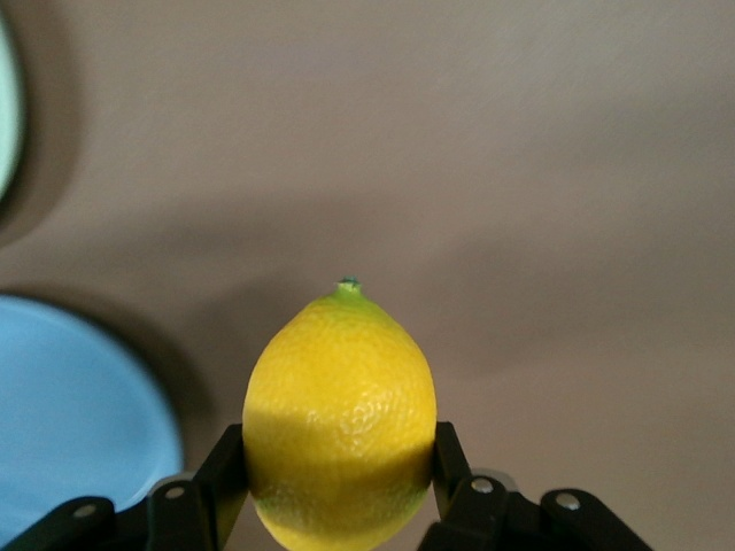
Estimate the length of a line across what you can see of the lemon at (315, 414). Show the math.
True span ~ 6.2 cm
Edge pixels: (242, 414), (435, 414)
Span in the image = 435 - 242 = 193 px
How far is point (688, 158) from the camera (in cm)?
23.9
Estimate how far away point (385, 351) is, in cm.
13.9
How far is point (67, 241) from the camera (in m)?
0.254
